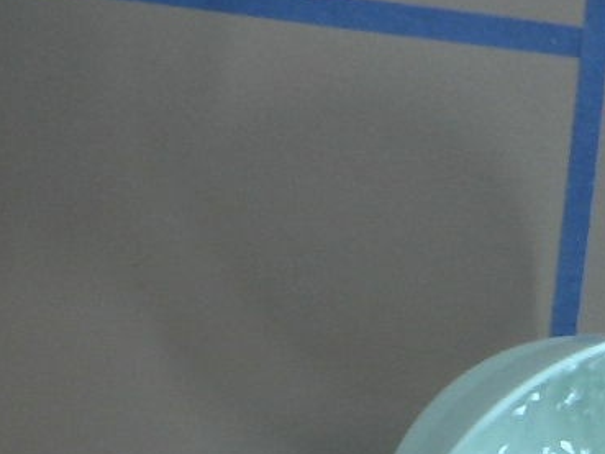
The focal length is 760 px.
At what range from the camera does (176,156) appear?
25.3 cm

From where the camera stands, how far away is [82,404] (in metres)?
0.259

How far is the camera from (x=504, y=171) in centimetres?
26.2

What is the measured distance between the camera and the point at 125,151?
0.824 ft

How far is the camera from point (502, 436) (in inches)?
8.15

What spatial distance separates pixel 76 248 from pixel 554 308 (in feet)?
0.546

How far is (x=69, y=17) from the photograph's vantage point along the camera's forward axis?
24.6 cm

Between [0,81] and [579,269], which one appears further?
[579,269]

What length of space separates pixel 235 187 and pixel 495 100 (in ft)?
0.309

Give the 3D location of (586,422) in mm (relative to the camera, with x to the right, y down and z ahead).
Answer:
(78, 54, 207)

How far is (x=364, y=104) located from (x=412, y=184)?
32 millimetres

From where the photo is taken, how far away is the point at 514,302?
26.7cm

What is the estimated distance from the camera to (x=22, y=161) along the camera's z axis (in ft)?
0.817

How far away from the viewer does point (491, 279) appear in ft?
0.871

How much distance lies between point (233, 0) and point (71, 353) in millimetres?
128

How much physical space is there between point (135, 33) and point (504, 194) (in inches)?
5.33

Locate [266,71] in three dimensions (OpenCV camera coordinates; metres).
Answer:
(-0.012, -0.052, 0.252)

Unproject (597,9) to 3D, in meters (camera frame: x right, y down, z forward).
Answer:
(0.102, -0.075, 0.259)

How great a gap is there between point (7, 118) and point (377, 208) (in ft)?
0.409

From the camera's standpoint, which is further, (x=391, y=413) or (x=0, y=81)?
(x=391, y=413)
